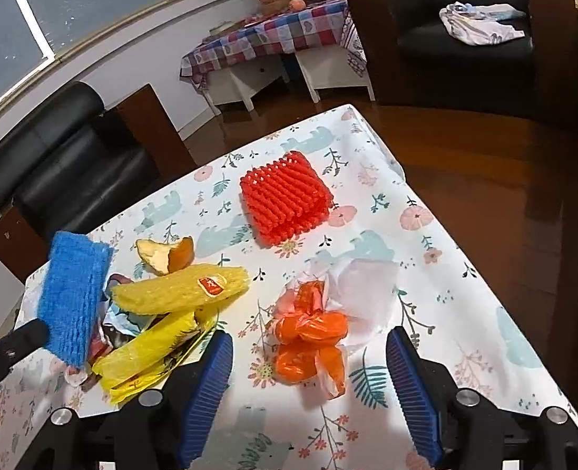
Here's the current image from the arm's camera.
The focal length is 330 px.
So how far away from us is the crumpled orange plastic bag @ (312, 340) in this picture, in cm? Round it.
The crumpled orange plastic bag @ (312, 340) sits about 13cm away.
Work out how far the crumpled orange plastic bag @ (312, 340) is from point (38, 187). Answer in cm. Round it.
165cm
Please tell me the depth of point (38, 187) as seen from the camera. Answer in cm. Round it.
Approximately 121cm.
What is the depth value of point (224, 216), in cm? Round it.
Point (224, 216) sits about 29cm away.
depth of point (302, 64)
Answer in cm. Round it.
Estimated at 155cm.
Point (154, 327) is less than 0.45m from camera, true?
Yep
